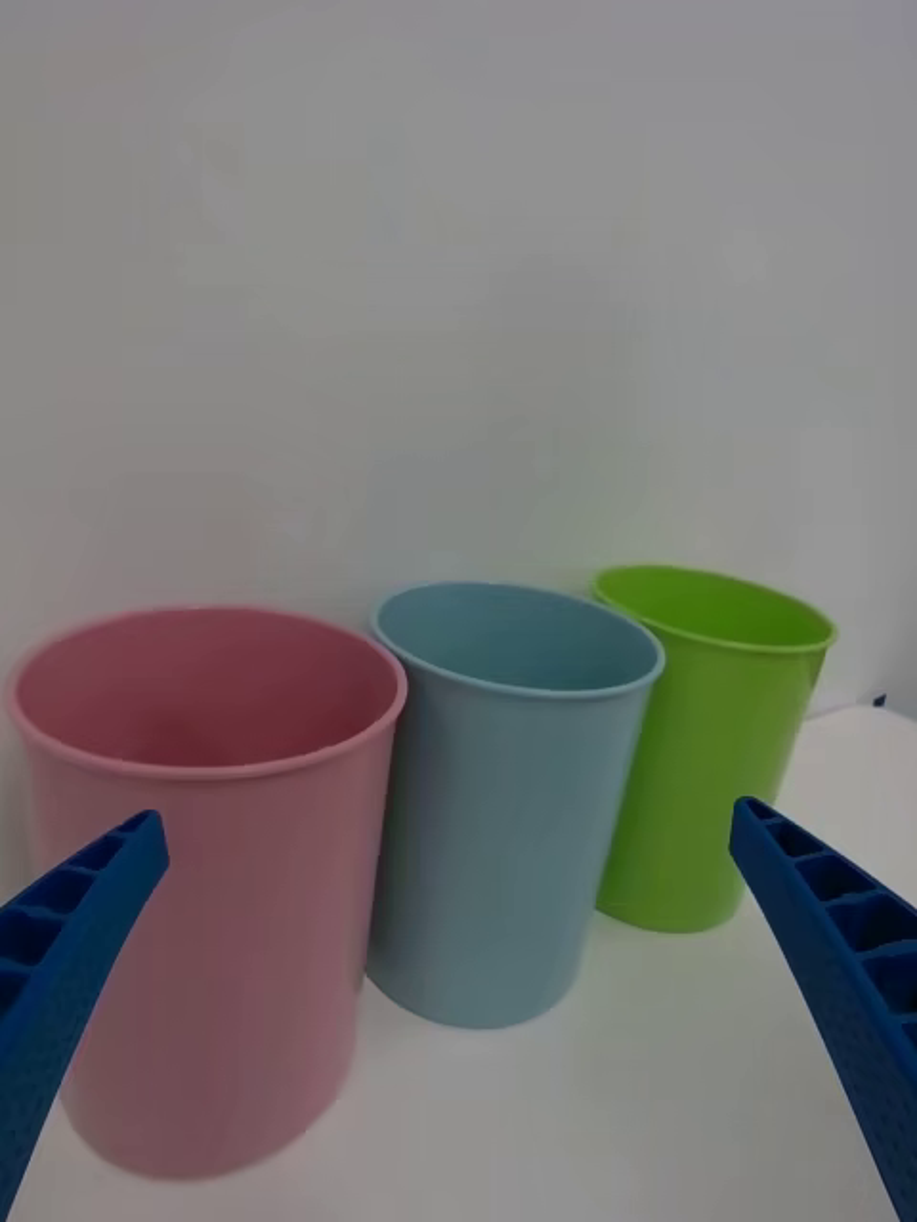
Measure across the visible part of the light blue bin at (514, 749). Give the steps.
Real span ≈ 26.5 cm
Opposite edges: (511, 1021), (520, 586)
Span in the image = √((520 − 511)² + (1021 − 586)²) = 435 px
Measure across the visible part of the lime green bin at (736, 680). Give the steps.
Real span ≈ 25.9 cm
Opposite edges: (714, 574), (719, 924)
Span in the image = √((719 − 714)² + (924 − 574)²) = 350 px
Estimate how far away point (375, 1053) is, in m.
0.414
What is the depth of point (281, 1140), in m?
0.356
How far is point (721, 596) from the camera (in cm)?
58.4
